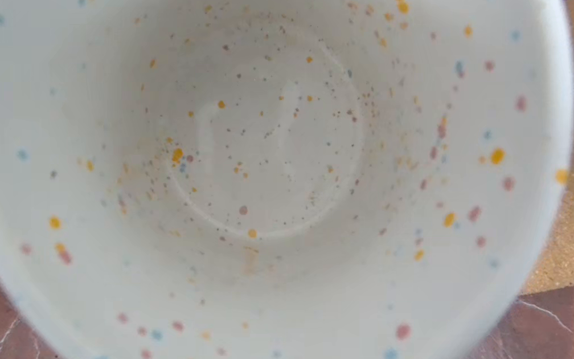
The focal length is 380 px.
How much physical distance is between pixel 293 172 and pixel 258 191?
0.014m

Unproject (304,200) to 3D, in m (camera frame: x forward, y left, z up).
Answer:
(0.142, -0.006, -0.007)

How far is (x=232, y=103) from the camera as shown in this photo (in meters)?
0.138

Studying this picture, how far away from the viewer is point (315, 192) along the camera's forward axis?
0.142 m

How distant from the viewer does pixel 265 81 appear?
13.7 cm

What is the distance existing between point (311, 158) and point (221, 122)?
1.38 inches

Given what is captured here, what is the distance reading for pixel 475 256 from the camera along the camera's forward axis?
6.3 cm

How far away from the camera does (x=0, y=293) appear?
0.172 m

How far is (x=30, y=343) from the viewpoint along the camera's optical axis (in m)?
0.176

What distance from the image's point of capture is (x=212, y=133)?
13.9 cm

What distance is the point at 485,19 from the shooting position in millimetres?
64

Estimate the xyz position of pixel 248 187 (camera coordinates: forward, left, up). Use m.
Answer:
(0.142, 0.015, -0.002)

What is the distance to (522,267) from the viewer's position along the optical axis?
0.057 meters

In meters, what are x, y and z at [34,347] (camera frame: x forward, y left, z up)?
(0.176, 0.116, -0.072)
